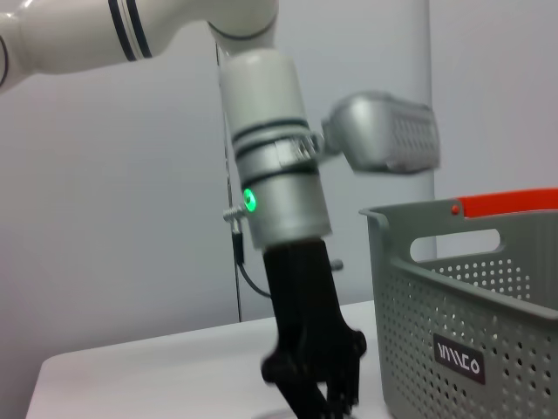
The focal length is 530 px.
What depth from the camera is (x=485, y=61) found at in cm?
77.4

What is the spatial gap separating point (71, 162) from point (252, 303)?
1.181 feet

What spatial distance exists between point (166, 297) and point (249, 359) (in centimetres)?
23.5

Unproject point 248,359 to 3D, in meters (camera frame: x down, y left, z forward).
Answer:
(0.187, 0.045, 0.668)

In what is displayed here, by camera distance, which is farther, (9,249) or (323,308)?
(9,249)

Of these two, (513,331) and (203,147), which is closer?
(513,331)

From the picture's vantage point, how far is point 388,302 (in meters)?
0.480

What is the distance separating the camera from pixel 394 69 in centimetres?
88.9

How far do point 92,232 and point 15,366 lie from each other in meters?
0.226

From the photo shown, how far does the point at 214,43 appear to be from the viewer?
0.819m

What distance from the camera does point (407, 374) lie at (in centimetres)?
46.1

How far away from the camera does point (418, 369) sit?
442mm

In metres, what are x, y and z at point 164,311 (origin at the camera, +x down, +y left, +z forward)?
(0.160, 0.192, 0.847)

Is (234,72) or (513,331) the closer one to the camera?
(513,331)

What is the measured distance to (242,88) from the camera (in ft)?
1.387

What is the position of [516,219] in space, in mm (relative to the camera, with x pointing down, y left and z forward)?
(9, -252, 579)

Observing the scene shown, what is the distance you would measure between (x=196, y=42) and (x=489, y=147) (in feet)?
1.537

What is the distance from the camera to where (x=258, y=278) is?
2.901 ft

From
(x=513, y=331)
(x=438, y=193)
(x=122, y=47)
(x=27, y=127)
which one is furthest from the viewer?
(x=438, y=193)

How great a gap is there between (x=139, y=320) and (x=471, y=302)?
1.987ft

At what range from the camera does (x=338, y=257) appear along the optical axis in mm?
915

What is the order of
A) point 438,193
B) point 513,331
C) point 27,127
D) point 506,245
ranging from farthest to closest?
1. point 438,193
2. point 27,127
3. point 506,245
4. point 513,331

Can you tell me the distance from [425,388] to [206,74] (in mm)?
580
